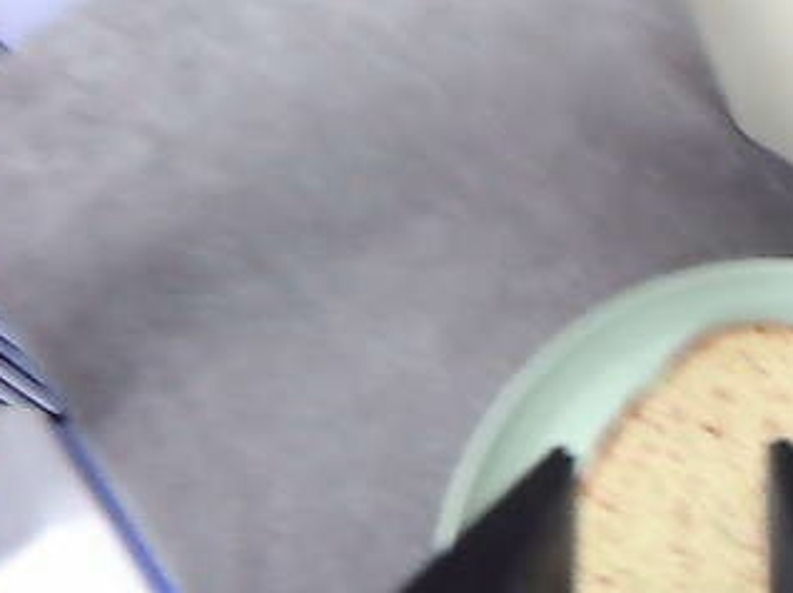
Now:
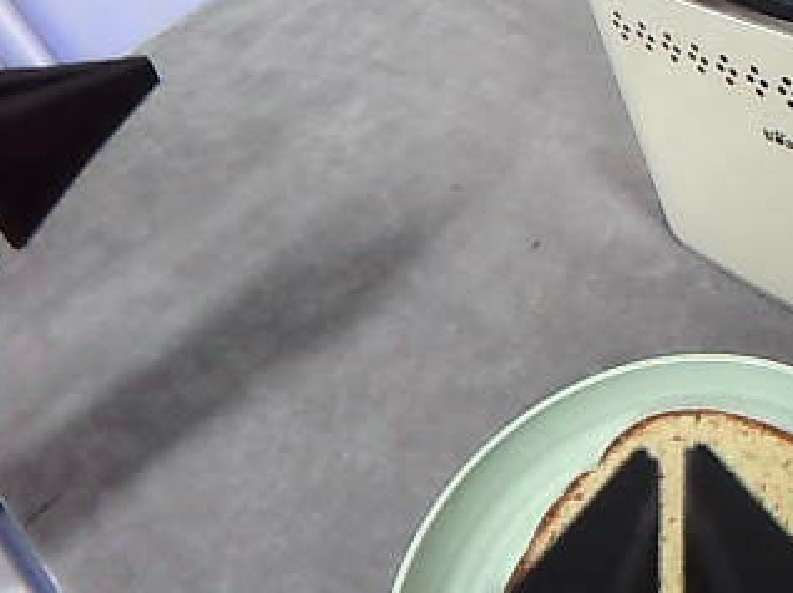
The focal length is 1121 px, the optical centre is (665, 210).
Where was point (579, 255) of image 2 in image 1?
[637, 147]
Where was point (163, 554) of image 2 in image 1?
[217, 465]
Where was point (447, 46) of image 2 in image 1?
out of view
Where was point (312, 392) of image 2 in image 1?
[362, 297]
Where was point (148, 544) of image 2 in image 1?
[202, 455]
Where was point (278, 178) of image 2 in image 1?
[324, 67]
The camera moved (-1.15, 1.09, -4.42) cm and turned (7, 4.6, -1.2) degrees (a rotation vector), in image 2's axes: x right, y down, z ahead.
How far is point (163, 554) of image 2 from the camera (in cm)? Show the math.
In image 1: (217, 465)
Lens distortion: small
With the camera's turn undone = (217, 465) rotated by (-7, -4.6, 1.2) degrees = (83, 615)
Disparity in x = 83 − 163 = -80 px
Pixels from centre = 83 − 665 = -582 px
Depth = (focal length × move right − pixels from centre × move ahead) / disparity = (1121 × (-1.15) − (-582) × (-4.42)) / (-80) = (-1289.15 − 2572.44) / (-80) = -3861.59 / (-80) = 48.3 cm
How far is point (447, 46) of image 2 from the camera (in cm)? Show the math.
In image 1: out of view, so can't triangulate
Estimated depth ≈ 69.9 cm
